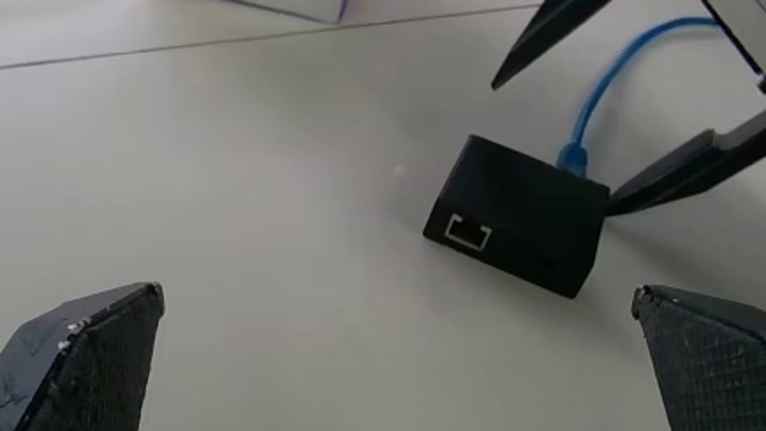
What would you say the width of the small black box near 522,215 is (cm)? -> About 4.9 cm
